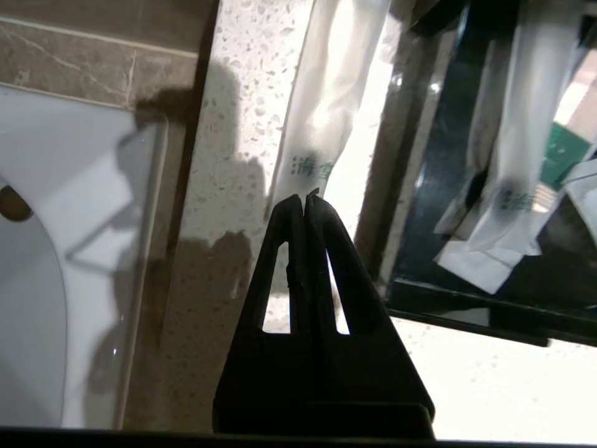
**Question:** How far is it from point (357, 28) over to point (239, 223), in cm? Digits only.
**Answer:** 12.0

**Question:** How far do you reckon the long sachet @ (329, 93) is from point (453, 382), in cm? Digits only.
**Answer:** 18.7

**Question:** Roughly how far is point (61, 179) from point (365, 237) in the actual scene, in cm? Digits only.
**Answer:** 37.9

**Question:** So how far away from us is the long sachet @ (329, 93) in this picture, in cm? Digits only.
**Answer:** 20.8

